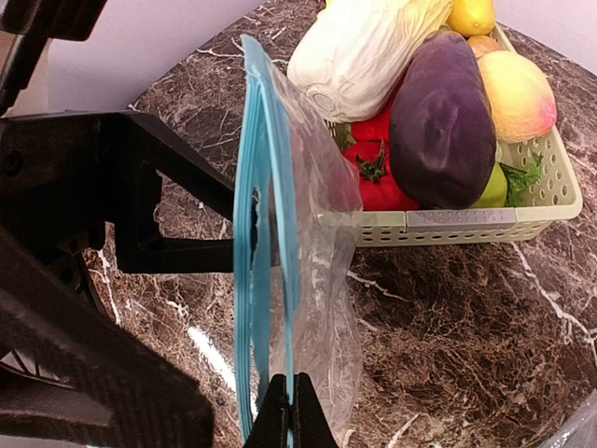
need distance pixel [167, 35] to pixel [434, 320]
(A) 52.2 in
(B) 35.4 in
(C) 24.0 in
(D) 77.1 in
(C) 24.0 in
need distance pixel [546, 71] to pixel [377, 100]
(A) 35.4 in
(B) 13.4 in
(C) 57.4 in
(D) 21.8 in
(B) 13.4 in
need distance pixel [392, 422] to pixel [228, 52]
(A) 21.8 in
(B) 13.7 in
(A) 21.8 in
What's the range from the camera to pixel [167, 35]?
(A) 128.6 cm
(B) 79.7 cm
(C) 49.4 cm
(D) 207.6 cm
(C) 49.4 cm
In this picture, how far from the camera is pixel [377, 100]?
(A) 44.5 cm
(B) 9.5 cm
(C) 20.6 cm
(C) 20.6 cm
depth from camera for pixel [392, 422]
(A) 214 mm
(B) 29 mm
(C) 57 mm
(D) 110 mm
(A) 214 mm
